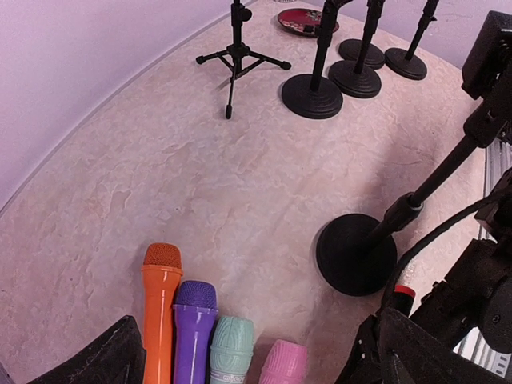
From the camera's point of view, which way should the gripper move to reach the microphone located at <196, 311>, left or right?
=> left
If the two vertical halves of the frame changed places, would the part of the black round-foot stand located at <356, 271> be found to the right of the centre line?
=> no
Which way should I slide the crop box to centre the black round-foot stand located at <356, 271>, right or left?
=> right
